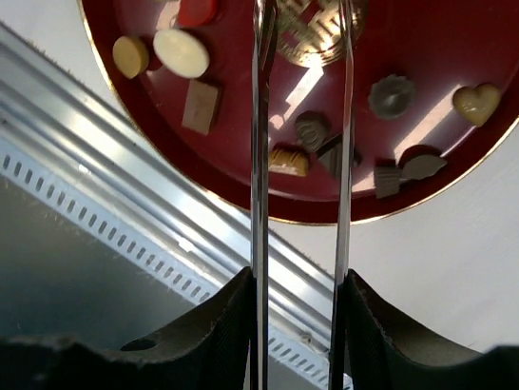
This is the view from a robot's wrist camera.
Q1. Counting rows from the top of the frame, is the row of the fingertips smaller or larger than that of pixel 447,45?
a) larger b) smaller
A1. a

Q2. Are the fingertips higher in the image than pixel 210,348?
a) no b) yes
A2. b

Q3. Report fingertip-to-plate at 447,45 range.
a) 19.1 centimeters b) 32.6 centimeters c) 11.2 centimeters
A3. a

